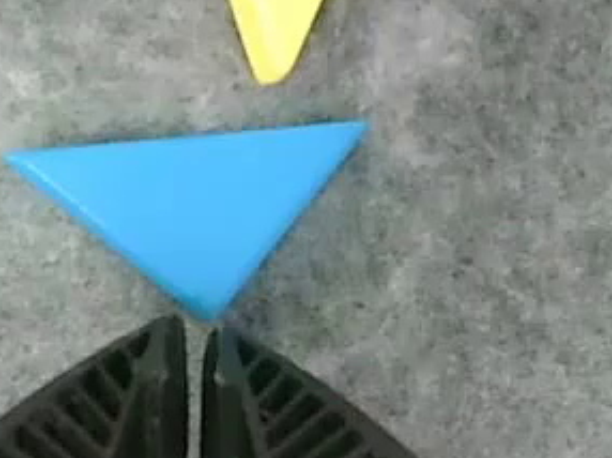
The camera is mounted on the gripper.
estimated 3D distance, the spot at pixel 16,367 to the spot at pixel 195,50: 4.9 cm
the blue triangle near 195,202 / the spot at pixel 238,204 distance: 0.6 cm
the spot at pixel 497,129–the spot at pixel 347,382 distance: 4.2 cm
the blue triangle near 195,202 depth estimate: 12.4 cm
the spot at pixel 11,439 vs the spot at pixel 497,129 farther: The spot at pixel 497,129
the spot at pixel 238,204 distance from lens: 12.5 cm
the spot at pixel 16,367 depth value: 12.6 cm
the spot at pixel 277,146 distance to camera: 12.6 cm
